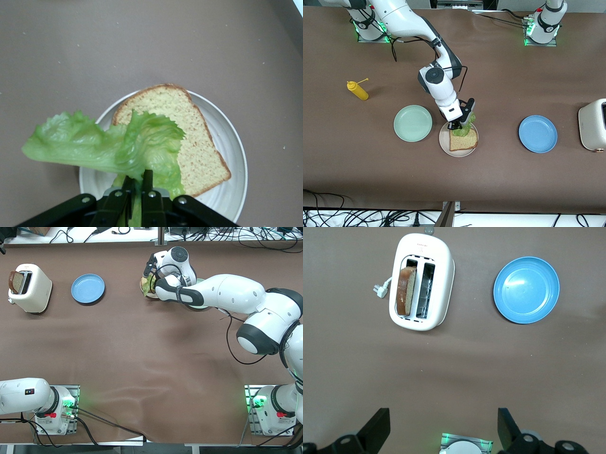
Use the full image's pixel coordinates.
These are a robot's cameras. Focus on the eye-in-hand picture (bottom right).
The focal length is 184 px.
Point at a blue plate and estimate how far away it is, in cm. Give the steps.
Pixel: (526, 289)
Edge pixels: (526, 256), (526, 323)
Span in the image = 323 - 256 = 67 px
True span ≈ 19.8 cm
Depth = focal length × true span / span in the image = 184 × 19.8 / 67 = 54.4 cm
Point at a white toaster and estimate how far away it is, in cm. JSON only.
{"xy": [442, 288], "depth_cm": 43.0}
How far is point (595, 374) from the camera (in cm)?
62.6
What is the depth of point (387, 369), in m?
0.647
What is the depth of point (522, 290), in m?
0.569
